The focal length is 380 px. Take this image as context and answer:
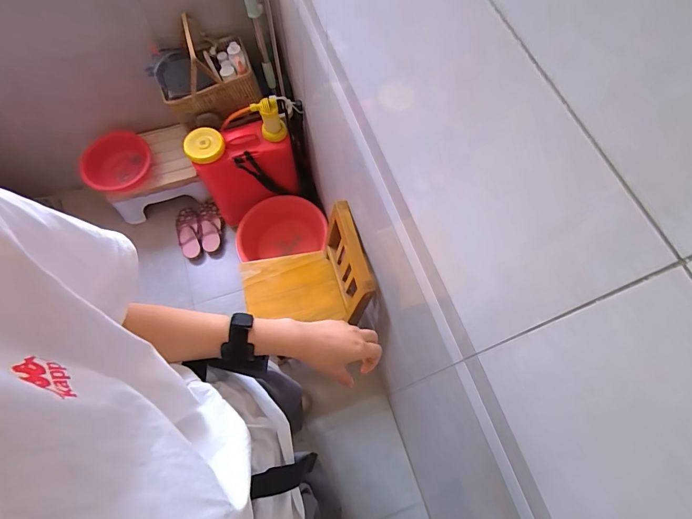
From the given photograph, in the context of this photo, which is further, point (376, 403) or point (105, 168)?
point (105, 168)

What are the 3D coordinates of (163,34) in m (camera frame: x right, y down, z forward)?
(-0.589, -0.728, 1.221)

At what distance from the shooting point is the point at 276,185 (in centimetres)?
147.1

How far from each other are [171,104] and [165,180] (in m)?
0.34

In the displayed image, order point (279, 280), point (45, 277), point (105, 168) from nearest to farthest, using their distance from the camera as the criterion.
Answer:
1. point (45, 277)
2. point (279, 280)
3. point (105, 168)

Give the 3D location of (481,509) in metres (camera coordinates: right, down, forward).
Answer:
(0.407, 0.751, 1.135)

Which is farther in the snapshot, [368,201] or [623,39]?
[623,39]

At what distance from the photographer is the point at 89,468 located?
222mm

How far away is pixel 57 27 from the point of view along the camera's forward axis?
1.17 metres

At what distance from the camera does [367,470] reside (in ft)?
4.15

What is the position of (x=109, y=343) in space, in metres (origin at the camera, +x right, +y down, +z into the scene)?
(-0.179, 0.064, 0.285)

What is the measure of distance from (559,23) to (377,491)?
6.911ft

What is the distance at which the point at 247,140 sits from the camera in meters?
1.25

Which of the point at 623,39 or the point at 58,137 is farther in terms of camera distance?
the point at 623,39

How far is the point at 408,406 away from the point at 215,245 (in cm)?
95.3

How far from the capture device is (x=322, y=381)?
133.2 cm

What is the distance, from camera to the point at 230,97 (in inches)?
48.80

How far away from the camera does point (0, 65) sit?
1229 millimetres

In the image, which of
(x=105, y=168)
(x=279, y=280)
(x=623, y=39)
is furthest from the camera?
(x=623, y=39)

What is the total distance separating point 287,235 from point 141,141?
0.67 m

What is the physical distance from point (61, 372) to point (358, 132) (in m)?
1.08

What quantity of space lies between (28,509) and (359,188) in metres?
1.18

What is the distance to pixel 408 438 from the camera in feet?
4.19
